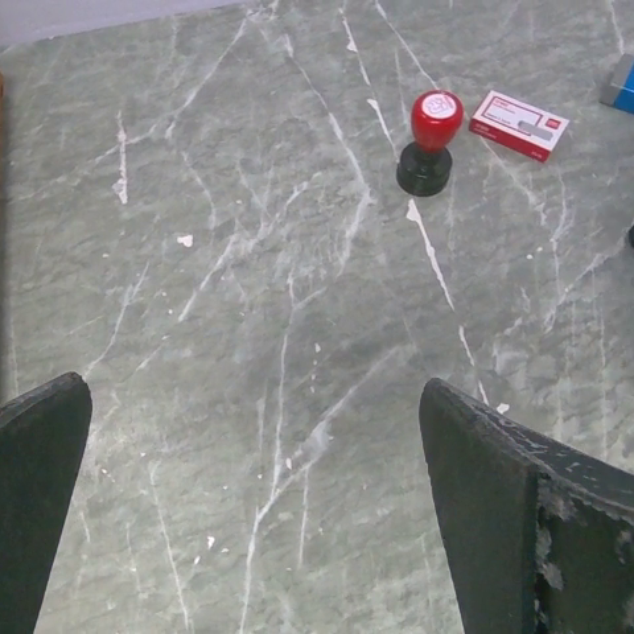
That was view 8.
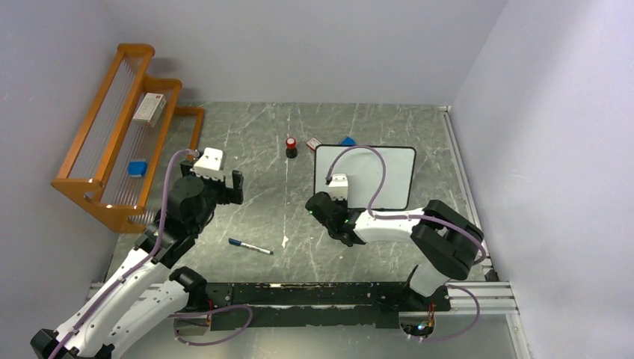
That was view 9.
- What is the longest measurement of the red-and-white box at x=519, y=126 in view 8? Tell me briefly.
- 2.7 inches.
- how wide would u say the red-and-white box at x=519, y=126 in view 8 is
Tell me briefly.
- I'd estimate 1.6 inches.
